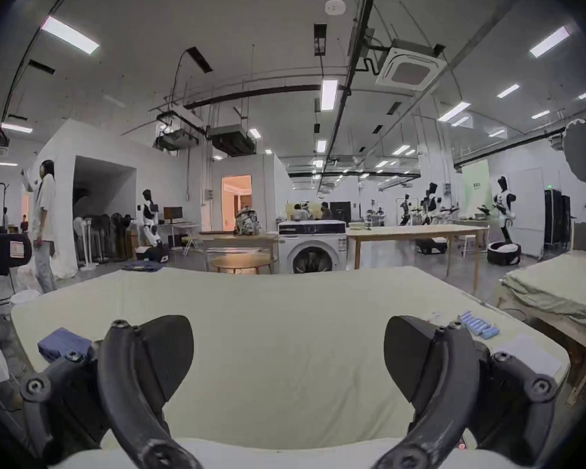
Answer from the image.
how far apart pixel (174, 254) and pixel (285, 90)
Answer in metres.
about 4.88 m
is pixel (132, 171) closer than 9 m to the camera
yes
What is the depth value of pixel (329, 188)? Answer in metres.
about 8.54 m
Estimate how far from the lens pixel (222, 89) is. Answer in metres.
about 4.92 m
Camera distance of pixel (174, 254)? Answer in metres.
about 4.62 m
How far is pixel (221, 74) from where the picture was taken? Answer in metres.
about 4.40 m
Which has the lower depth value, pixel (415, 73) or pixel (285, 90)?
pixel (415, 73)
